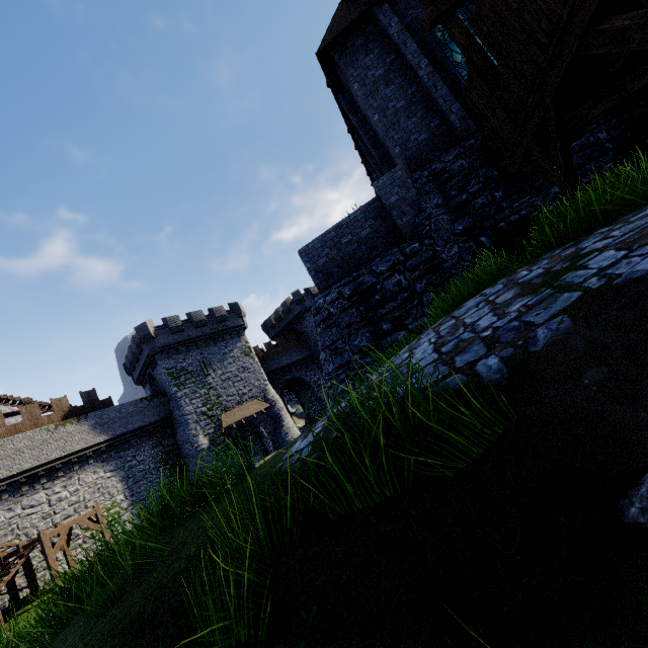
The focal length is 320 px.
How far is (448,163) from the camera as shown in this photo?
1010cm

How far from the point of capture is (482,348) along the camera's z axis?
241cm

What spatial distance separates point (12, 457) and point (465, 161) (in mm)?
31809

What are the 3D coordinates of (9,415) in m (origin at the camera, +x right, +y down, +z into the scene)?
(-24.73, 7.21, 25.48)

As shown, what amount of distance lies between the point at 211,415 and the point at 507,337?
3336cm

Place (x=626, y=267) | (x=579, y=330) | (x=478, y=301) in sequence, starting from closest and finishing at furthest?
(x=579, y=330)
(x=626, y=267)
(x=478, y=301)

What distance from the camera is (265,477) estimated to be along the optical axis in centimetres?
282

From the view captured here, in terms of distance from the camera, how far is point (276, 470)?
2.80 metres

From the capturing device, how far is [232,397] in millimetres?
33938

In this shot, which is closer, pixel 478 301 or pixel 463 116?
pixel 478 301

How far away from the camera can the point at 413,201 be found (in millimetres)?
10008

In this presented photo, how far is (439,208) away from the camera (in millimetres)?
9672

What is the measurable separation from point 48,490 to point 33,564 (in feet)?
14.3

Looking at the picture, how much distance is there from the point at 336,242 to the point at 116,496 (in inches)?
1096

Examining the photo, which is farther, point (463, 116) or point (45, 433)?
point (45, 433)

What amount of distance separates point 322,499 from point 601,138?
1170cm

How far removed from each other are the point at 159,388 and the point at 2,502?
1379 cm

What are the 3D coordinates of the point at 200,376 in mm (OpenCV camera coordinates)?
(-12565, 5326, 33094)

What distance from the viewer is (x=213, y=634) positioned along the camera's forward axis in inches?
61.1

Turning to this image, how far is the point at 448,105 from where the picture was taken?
1037 centimetres

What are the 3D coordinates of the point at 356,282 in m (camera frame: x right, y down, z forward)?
(1.03, -1.28, 10.09)

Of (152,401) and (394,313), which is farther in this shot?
(152,401)

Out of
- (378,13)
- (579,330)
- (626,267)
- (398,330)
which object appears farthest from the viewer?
(378,13)
